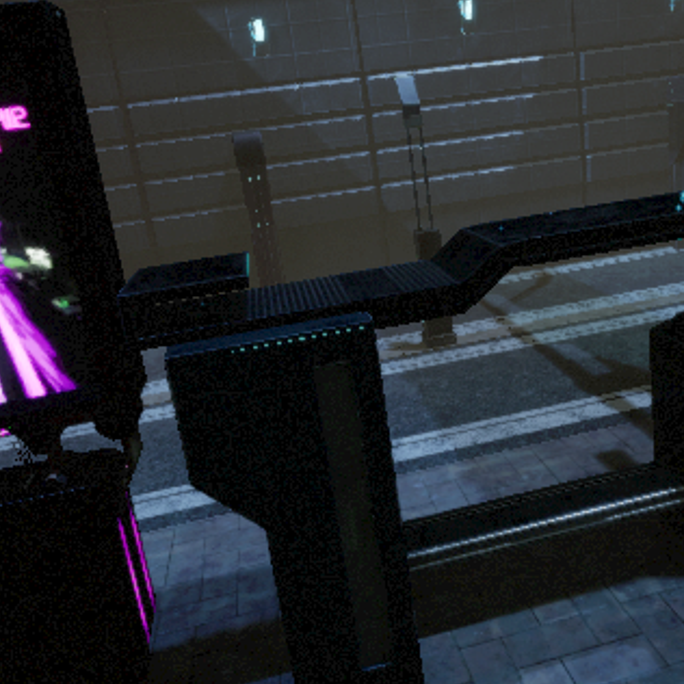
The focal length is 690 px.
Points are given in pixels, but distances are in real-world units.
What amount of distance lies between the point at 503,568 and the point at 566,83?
14.8m

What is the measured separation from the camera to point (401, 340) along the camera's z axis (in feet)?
50.8

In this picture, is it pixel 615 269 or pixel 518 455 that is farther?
pixel 615 269

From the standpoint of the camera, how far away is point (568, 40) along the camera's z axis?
58.5 ft

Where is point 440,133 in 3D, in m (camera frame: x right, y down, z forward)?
(2.69, -5.66, 18.00)

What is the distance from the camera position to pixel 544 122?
60.0ft

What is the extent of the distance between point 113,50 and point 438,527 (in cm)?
1476

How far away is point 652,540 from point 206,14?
15256 mm

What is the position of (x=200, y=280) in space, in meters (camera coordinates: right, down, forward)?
(-1.08, -0.51, 5.52)

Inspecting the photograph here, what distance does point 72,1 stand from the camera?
16105mm

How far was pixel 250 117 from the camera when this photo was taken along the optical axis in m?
17.3

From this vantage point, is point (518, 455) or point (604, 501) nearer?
point (604, 501)

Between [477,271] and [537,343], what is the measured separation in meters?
8.85

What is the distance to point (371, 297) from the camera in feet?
18.6

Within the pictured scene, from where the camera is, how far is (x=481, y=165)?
726 inches

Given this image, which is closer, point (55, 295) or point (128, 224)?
point (55, 295)

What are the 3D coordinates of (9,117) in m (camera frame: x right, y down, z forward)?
(-2.50, -1.73, 5.40)

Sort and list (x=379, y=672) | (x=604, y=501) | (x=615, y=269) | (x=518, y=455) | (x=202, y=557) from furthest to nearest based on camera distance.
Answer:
(x=615, y=269) → (x=518, y=455) → (x=202, y=557) → (x=604, y=501) → (x=379, y=672)

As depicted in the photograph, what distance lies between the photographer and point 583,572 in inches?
291

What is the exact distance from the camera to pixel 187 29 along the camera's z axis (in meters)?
16.7

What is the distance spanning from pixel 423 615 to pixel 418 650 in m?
0.97

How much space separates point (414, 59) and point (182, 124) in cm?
618

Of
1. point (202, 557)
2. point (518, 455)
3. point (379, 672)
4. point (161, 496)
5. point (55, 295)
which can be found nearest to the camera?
point (55, 295)
